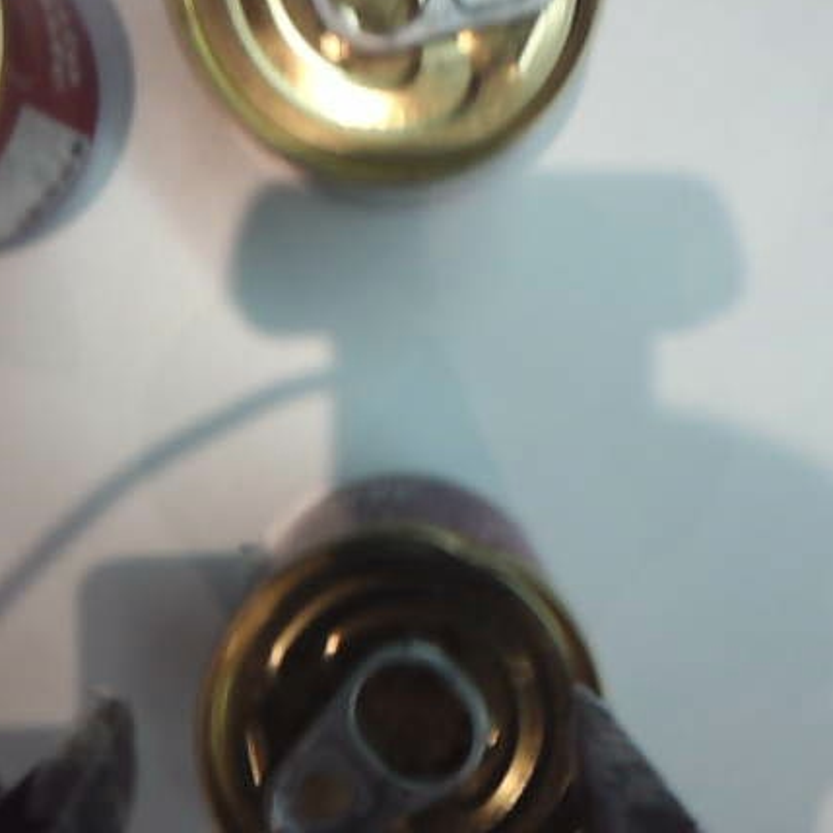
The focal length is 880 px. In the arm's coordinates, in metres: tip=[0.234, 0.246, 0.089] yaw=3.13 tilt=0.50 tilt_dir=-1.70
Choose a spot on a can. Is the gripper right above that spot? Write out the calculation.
Can: pixel (387, 41)
Going straight down, the gripper lands at: (365, 635)
Gap right in the image ≈ 0.002 m
Gap up in the image ≈ 0.076 m
Image right, in the arm's axes = (cos(yaw), sin(yaw)) = (cos(3.13), sin(3.13)) = (-1.000, 0.012)
Image up, in the arm's axes = (-sin(yaw), cos(yaw)) = (-0.012, -1.000)
Move = gap right × image right + gap up × image up = 0.002 × (-1.000, 0.012) + 0.076 × (-0.012, -1.000) = (-0.003, -0.076) m
New position = tip + move = (0.234, 0.246) + (-0.003, -0.076) = (0.231, 0.170) m
Length of the move = √((-0.003)² + (-0.076)²) = 0.076 m
Lined up (within 0.02 m)? 0.076 ≥ 0.02, so no
